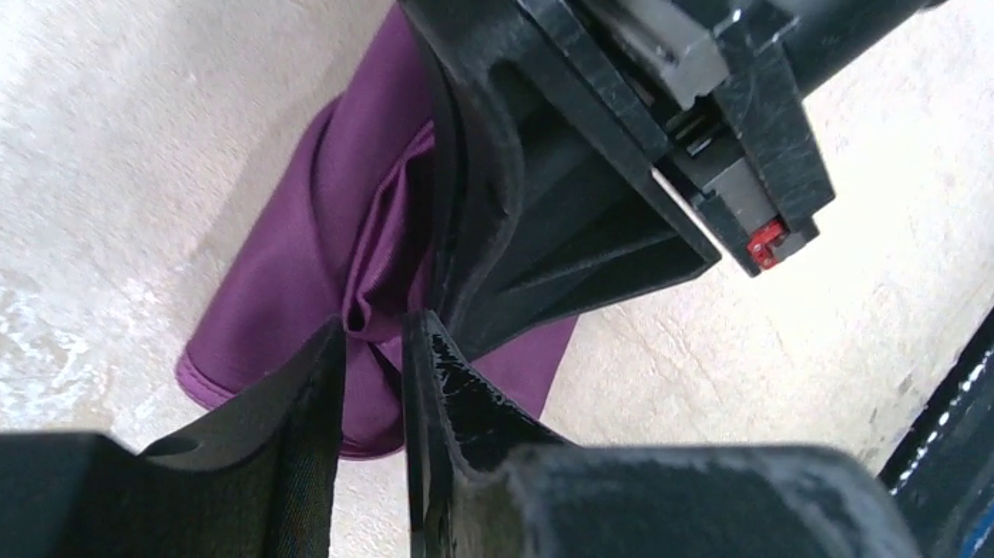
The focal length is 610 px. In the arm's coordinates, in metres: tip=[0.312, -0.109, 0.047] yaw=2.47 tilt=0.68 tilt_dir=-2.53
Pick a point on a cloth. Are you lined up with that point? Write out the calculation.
Cloth: at (332, 259)
Spot straight below the gripper: (366, 294)
Error right in the picture ≈ -0.009 m
Error up in the picture ≈ 0.010 m
Picture right, in the arm's axes = (cos(yaw), sin(yaw)) = (cos(2.47), sin(2.47)) = (-0.783, 0.622)
Picture up, in the arm's axes = (-sin(yaw), cos(yaw)) = (-0.622, -0.783)
Move = error right × picture right + error up × picture up = -0.009 × (-0.783, 0.622) + 0.010 × (-0.622, -0.783) = (0.001, -0.013) m
Target = tip + move = (0.312, -0.109) + (0.001, -0.013) = (0.313, -0.122) m
Length of the move = √(0.001² + (-0.013)²) = 0.013 m
Lined up (within 0.02 m)? 0.013 < 0.02, so yes
